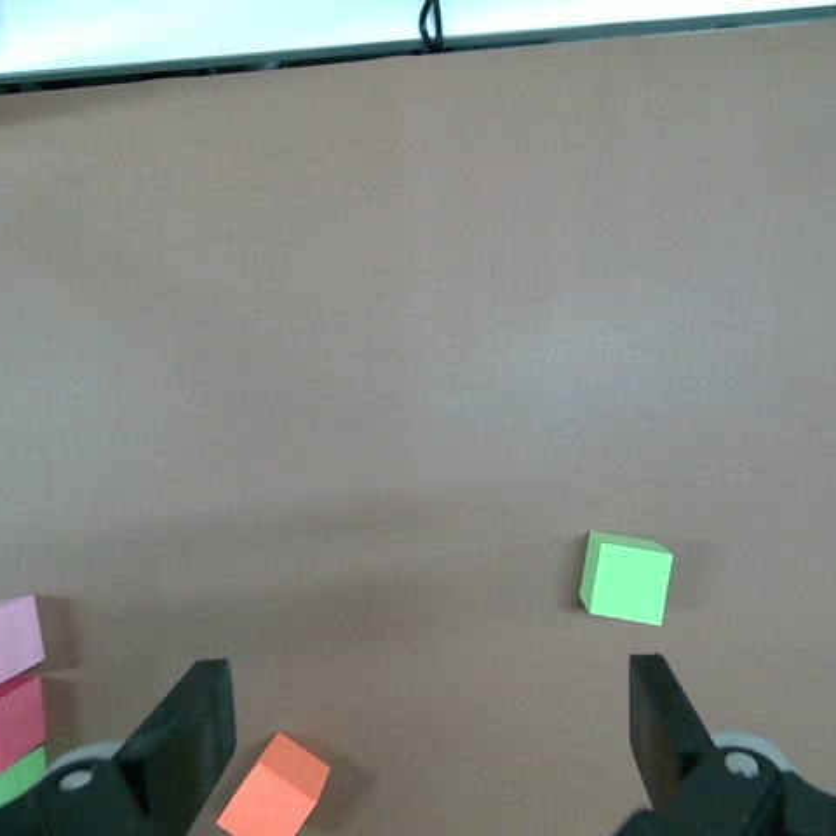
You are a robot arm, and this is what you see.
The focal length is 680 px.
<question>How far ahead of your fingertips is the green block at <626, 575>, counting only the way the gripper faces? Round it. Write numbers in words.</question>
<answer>Thirty-seven centimetres</answer>
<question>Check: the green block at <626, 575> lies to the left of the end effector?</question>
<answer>No</answer>
